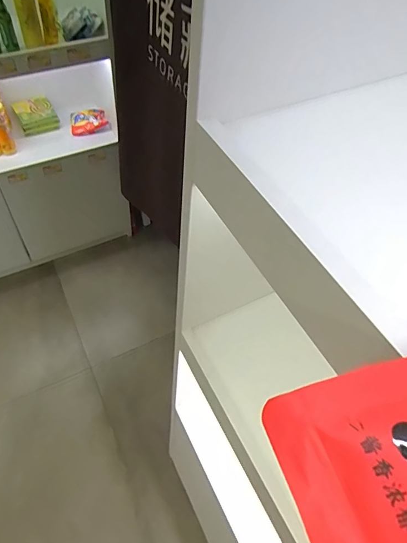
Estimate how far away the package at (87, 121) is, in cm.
146.7
